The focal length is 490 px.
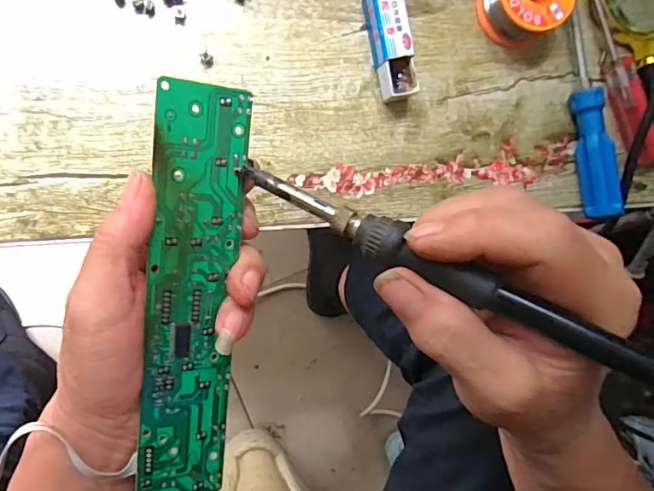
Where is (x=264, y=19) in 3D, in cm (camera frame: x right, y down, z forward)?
(-4.3, -15.0, 32.1)

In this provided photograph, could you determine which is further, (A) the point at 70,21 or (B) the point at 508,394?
(A) the point at 70,21

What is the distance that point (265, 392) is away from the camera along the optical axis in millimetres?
810

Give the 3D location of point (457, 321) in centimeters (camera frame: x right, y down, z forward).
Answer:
(5.0, 3.0, 20.0)

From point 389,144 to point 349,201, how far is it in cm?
4.9

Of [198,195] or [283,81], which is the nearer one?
[198,195]

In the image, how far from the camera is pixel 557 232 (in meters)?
0.183

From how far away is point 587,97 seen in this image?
1.206 feet

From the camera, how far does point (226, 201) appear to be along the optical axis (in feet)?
0.765

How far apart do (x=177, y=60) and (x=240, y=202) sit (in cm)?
13.1

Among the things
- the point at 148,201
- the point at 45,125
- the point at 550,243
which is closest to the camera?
the point at 550,243

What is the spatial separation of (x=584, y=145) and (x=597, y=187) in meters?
0.031

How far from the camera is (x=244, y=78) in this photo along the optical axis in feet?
1.040

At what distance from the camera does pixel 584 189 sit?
378 mm

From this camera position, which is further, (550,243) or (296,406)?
(296,406)

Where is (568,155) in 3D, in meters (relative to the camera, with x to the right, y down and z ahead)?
(0.172, -0.065, 0.381)

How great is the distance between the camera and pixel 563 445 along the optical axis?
0.802 feet

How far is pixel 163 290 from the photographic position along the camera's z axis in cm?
22.2

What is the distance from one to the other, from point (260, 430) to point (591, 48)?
67.0 centimetres

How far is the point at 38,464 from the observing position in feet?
0.702

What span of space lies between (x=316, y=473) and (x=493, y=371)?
725 mm

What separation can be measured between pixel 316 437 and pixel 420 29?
69.0 centimetres

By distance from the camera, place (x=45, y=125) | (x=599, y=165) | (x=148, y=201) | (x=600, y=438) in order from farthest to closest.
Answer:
(x=599, y=165) → (x=45, y=125) → (x=600, y=438) → (x=148, y=201)
